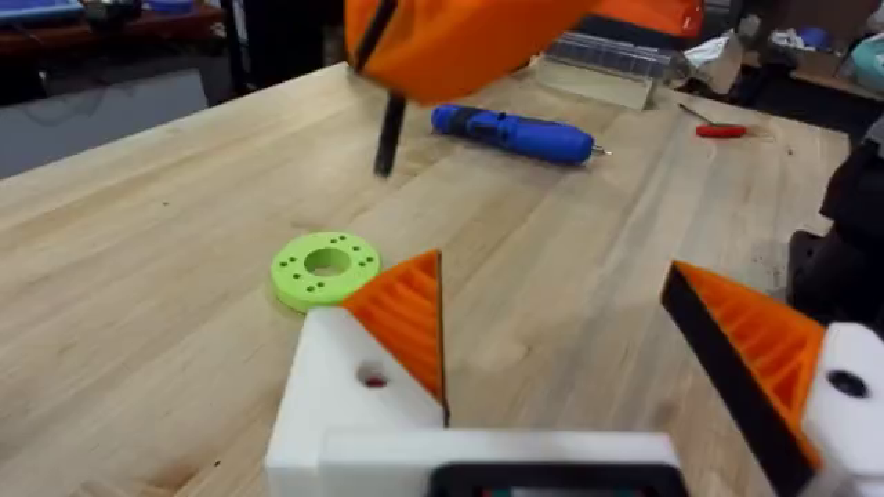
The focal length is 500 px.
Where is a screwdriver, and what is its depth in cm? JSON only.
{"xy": [547, 140], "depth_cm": 60.5}
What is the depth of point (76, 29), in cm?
120.9
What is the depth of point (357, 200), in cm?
52.6
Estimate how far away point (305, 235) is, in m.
0.471
